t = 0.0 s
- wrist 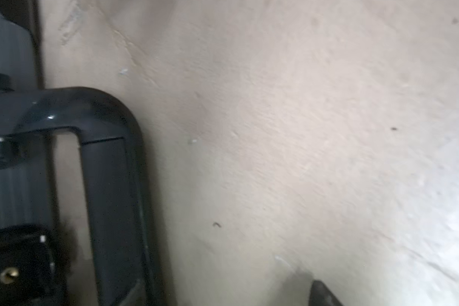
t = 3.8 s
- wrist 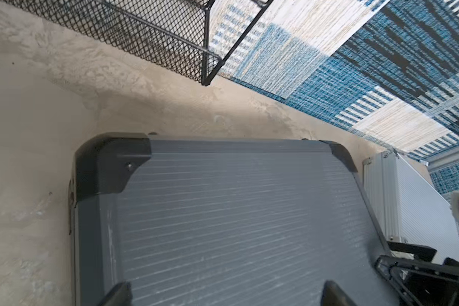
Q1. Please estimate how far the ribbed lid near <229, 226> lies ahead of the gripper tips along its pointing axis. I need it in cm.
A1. about 8.1 cm

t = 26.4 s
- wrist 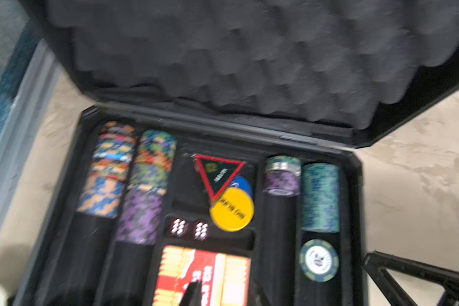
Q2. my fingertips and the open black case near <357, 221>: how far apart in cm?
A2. about 22.4 cm

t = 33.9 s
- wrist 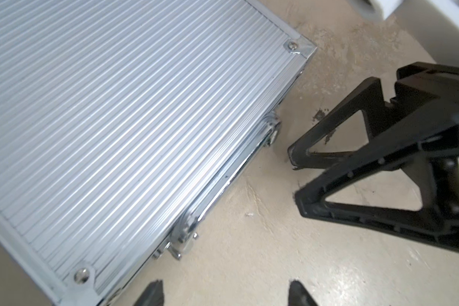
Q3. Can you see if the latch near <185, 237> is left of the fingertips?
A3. yes

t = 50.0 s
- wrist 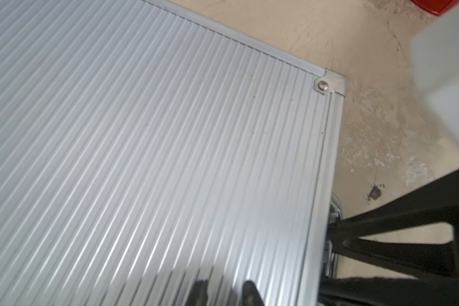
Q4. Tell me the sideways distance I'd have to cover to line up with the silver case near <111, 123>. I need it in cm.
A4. left: 5.7 cm

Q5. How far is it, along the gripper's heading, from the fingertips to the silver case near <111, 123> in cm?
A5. about 5.4 cm

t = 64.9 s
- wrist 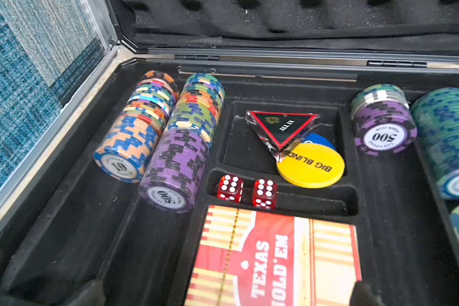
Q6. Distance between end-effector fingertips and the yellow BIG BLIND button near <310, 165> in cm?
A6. about 11.1 cm

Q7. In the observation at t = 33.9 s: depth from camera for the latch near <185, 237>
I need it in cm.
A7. about 14.8 cm

